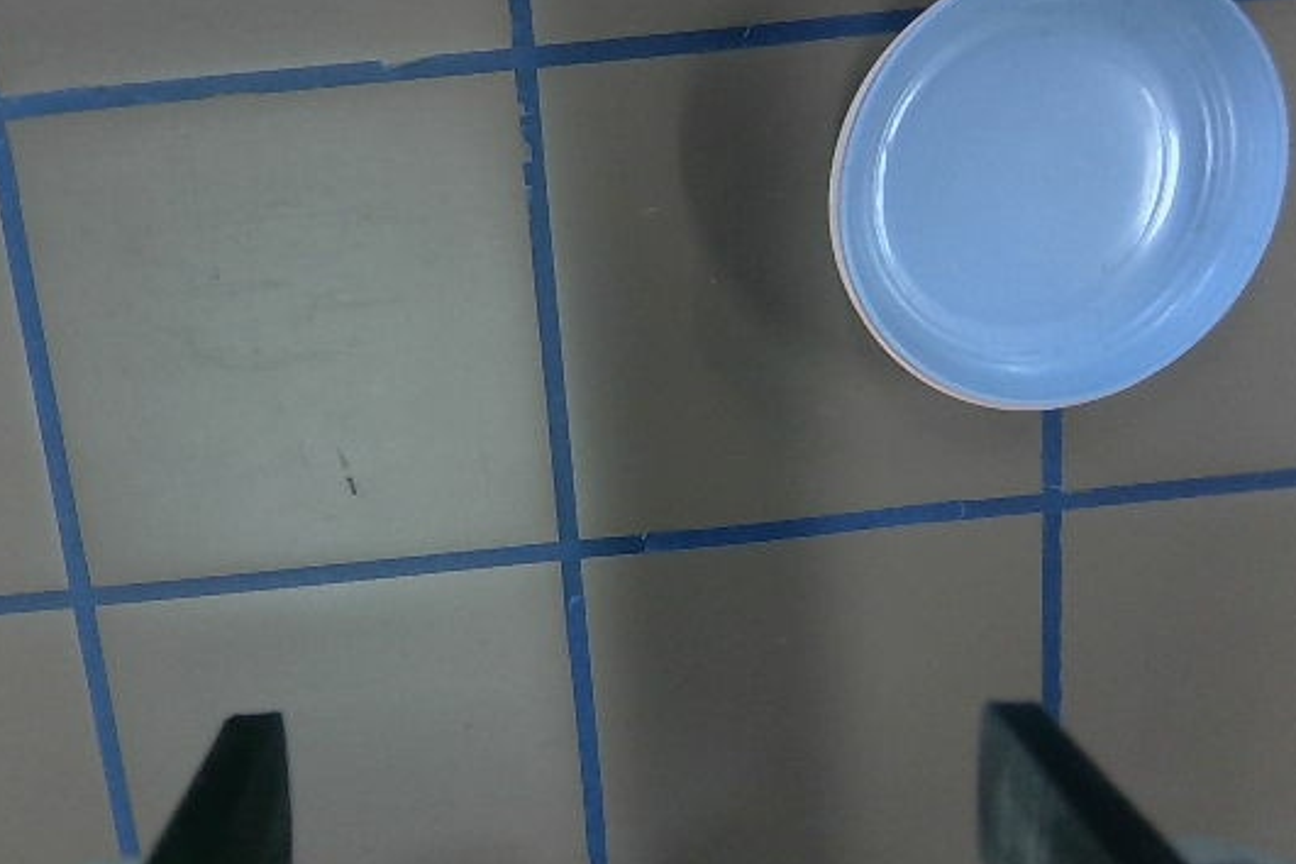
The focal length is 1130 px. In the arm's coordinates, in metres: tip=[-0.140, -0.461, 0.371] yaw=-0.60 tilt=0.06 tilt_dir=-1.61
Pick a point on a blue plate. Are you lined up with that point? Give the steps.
Blue plate: at (1060, 169)
Going straight down, the gripper lands at: (543, 316)
Error right in the picture ≈ 0.239 m
Error up in the picture ≈ 0.064 m
Picture right, in the arm's axes = (cos(yaw), sin(yaw)) = (cos(-0.60), sin(-0.60)) = (0.825, -0.565)
Picture up, in the arm's axes = (-sin(yaw), cos(yaw)) = (0.565, 0.825)
Move = error right · picture right + error up · picture up = 0.239 · (0.825, -0.565) + 0.064 · (0.565, 0.825) = (0.233, -0.082) m
Target = tip + move = (-0.140, -0.461) + (0.233, -0.082) = (0.093, -0.543) m
Distance to move = √(0.233² + (-0.082)²) = 0.247 m
Lined up (within 0.02 m)? 0.247 ≥ 0.02, so no
